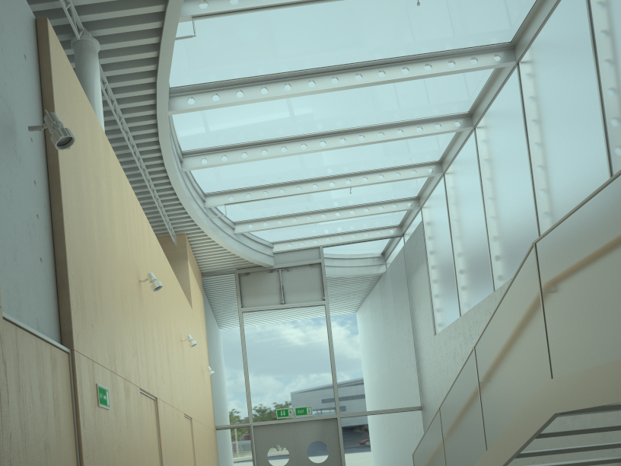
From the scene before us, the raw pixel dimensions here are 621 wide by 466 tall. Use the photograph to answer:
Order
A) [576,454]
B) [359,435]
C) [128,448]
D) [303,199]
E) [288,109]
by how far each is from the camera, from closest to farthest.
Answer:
1. [128,448]
2. [576,454]
3. [288,109]
4. [303,199]
5. [359,435]

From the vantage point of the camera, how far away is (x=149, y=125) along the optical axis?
27.7 feet

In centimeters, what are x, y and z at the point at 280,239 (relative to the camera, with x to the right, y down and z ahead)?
(-68, 17, 1523)

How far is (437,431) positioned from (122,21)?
533cm

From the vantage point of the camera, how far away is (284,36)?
813 cm

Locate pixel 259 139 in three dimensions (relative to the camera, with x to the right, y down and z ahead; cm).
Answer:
(-76, -131, 1038)

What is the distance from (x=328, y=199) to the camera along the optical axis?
43.6 ft

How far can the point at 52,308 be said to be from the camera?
12.3 feet

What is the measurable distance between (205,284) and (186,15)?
338 inches

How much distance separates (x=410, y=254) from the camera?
587 inches

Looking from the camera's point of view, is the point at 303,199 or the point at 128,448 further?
the point at 303,199

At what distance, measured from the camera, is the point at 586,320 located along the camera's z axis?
4.10m

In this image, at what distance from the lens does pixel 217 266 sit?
1468 cm

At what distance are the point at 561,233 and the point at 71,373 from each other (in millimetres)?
3258

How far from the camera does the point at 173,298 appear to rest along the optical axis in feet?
29.6

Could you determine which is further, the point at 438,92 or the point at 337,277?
the point at 337,277

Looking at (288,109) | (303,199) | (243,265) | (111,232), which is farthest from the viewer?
(243,265)

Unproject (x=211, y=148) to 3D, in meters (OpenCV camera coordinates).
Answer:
(-1.48, -1.19, 10.32)

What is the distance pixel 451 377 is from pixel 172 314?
19.2 feet

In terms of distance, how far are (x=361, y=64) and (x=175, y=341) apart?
421 cm

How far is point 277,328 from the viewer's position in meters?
14.7

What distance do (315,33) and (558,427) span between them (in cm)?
542

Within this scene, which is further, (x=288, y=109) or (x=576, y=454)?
(x=288, y=109)
